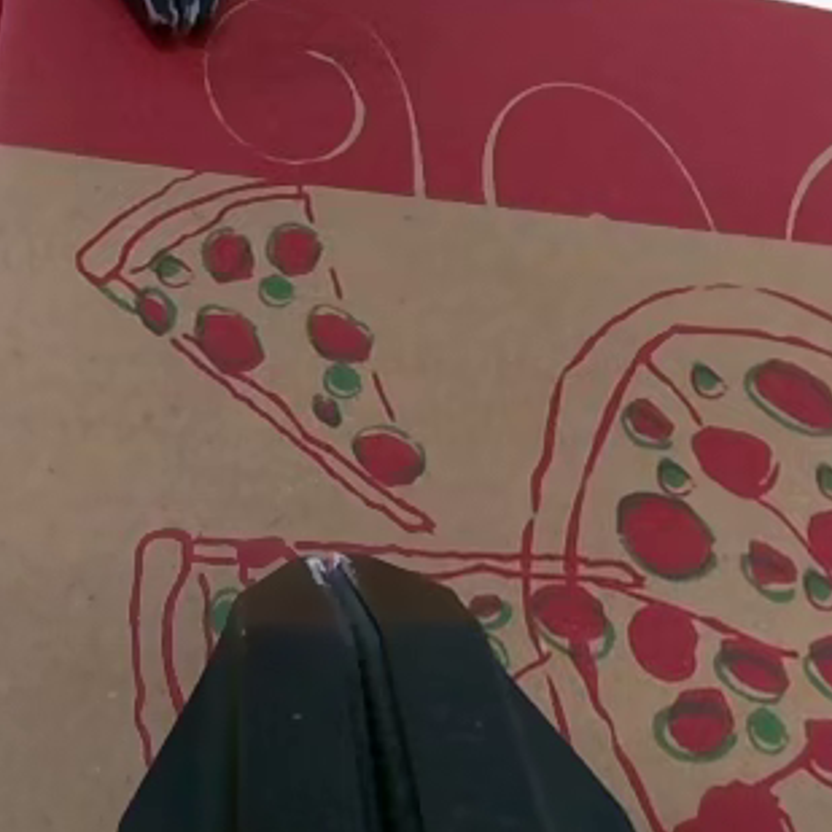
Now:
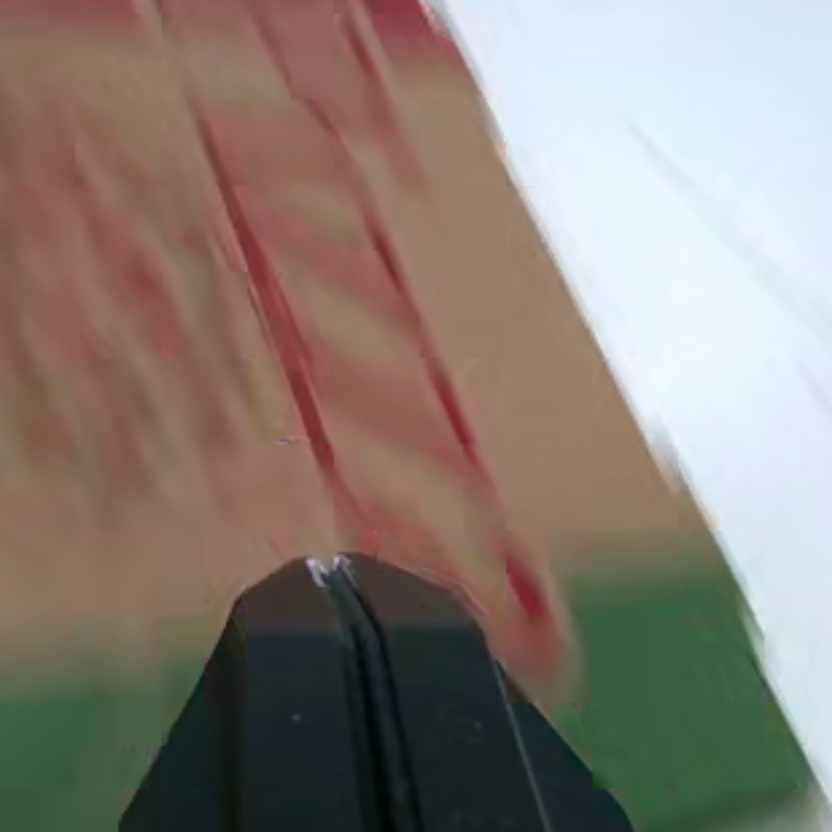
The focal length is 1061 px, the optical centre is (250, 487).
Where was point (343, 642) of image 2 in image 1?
on the gripper
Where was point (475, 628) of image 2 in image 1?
on the gripper
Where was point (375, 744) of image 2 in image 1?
on the gripper
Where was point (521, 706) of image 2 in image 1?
on the gripper
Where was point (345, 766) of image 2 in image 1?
on the gripper
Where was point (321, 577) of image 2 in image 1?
on the gripper
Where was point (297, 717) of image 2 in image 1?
on the gripper
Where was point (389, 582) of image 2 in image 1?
on the gripper
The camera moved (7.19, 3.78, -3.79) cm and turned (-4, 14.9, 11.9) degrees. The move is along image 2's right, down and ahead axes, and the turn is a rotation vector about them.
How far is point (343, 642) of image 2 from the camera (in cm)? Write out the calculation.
In image 1: it moves with the camera, so can't triangulate
Depth by eye ≈ 7.5 cm
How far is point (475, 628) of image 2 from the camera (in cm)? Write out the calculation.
In image 1: it moves with the camera, so can't triangulate
Depth by eye ≈ 7.6 cm
